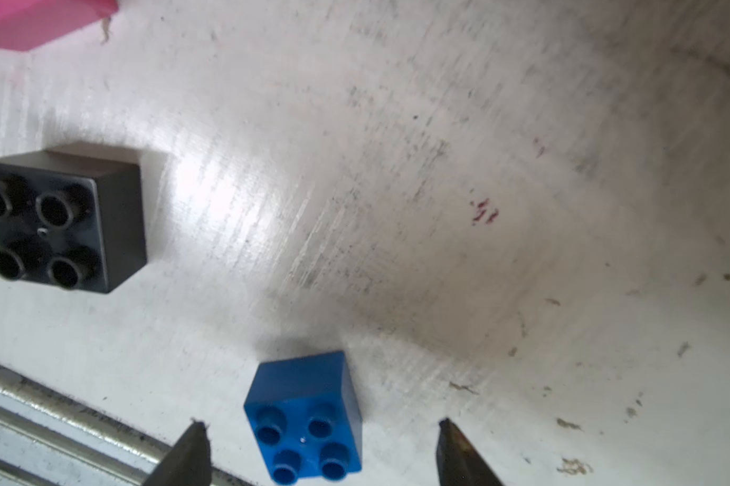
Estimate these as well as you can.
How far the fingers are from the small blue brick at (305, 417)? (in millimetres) Looks like 15 millimetres.
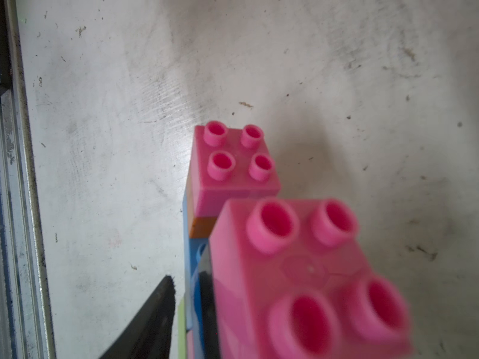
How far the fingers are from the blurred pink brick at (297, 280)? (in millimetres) Looks like 55 millimetres.
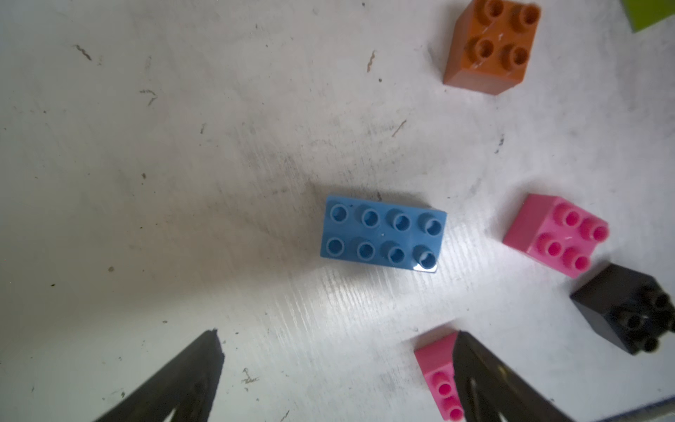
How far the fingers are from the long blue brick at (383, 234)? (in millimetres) Looks like 54 millimetres.
